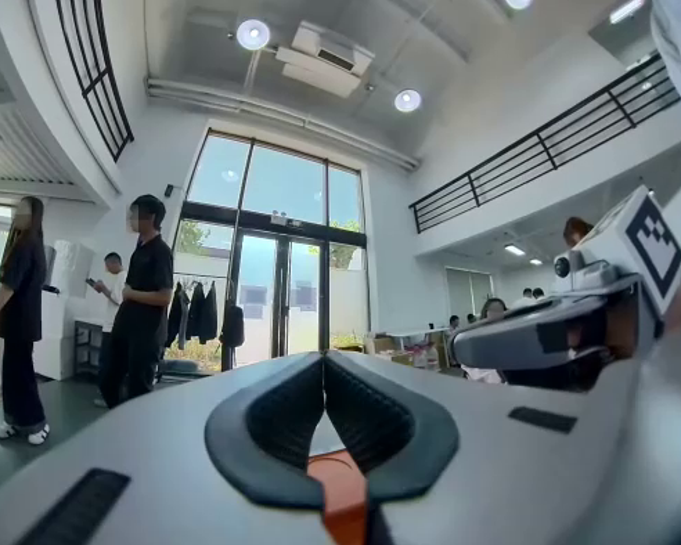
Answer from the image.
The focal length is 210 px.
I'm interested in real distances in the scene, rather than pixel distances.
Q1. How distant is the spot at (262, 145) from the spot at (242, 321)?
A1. 3299 mm

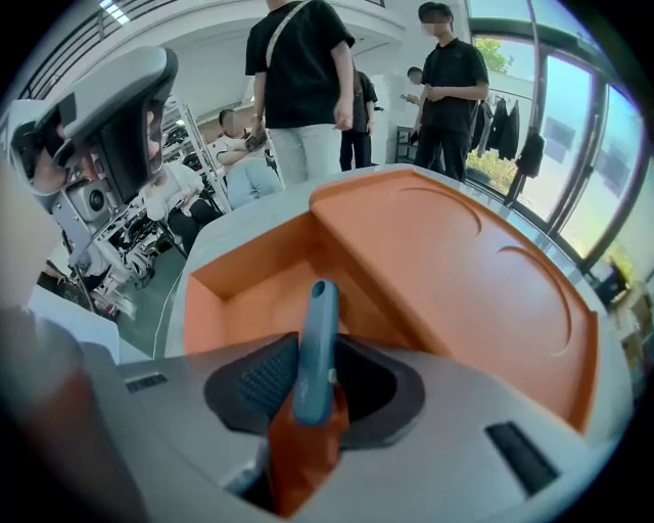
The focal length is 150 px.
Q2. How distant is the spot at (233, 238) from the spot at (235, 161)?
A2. 1245 mm

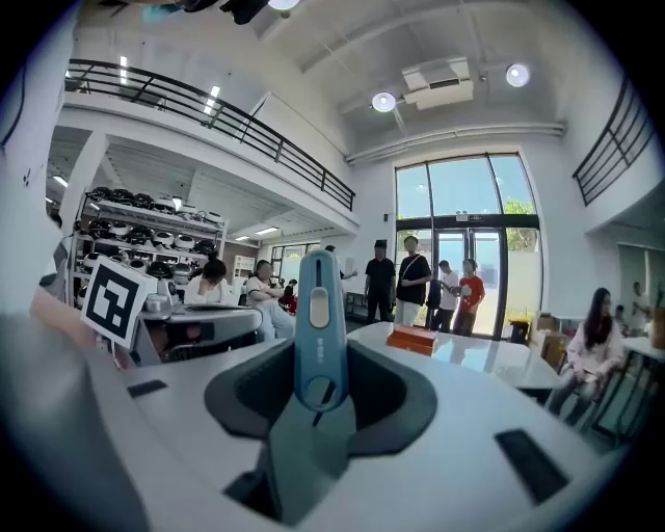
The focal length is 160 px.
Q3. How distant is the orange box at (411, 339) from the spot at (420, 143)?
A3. 4440 mm

